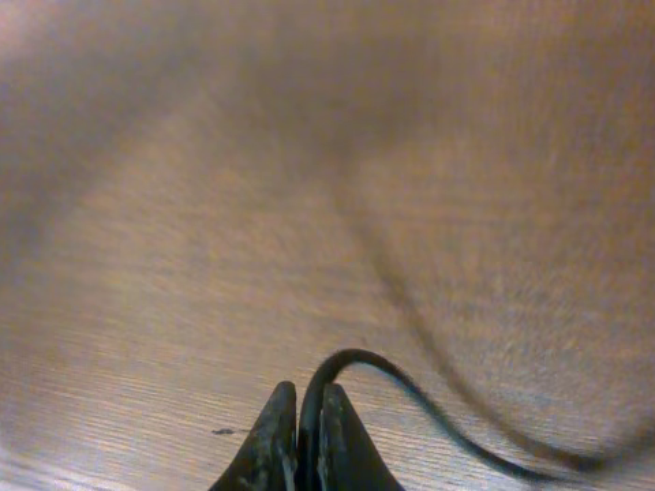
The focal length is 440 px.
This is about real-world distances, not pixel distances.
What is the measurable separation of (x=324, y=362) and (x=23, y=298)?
19.4 centimetres

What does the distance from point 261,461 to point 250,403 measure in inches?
6.97

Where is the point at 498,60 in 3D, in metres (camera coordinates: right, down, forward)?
(0.082, -0.089, 0.215)

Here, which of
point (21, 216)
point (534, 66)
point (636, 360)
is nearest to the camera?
point (636, 360)

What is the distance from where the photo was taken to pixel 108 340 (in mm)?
250

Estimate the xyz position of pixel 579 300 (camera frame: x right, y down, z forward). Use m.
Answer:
(0.111, 0.024, 0.198)

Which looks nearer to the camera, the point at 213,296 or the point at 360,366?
the point at 360,366

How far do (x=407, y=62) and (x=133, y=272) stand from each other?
0.619 feet

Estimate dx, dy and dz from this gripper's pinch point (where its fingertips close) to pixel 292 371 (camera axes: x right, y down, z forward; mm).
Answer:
(-14, 29, 130)

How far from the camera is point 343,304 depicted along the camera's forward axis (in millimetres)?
221

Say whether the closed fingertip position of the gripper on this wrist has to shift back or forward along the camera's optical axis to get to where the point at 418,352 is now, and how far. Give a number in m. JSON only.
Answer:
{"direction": "forward", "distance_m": 0.117}

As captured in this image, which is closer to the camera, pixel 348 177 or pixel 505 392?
pixel 505 392

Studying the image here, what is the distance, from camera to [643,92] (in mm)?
200

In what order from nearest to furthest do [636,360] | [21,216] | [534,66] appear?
1. [636,360]
2. [534,66]
3. [21,216]

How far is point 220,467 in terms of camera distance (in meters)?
0.23

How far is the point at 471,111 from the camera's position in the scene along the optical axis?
8.50 inches

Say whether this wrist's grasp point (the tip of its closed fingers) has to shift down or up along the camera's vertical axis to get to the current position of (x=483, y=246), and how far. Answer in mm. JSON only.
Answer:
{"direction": "up", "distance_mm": 34}

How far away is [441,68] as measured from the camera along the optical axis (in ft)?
0.72

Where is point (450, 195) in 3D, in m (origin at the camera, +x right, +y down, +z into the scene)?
(0.059, -0.024, 0.214)

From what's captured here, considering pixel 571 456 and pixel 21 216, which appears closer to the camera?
pixel 571 456

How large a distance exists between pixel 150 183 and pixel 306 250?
0.10 metres

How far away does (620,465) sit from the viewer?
7.44 inches

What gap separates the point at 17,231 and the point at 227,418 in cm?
18.1

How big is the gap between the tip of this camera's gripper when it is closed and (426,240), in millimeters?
136

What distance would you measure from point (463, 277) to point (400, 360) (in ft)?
0.16

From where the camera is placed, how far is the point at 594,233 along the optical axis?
7.84 inches

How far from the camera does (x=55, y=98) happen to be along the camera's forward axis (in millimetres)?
275
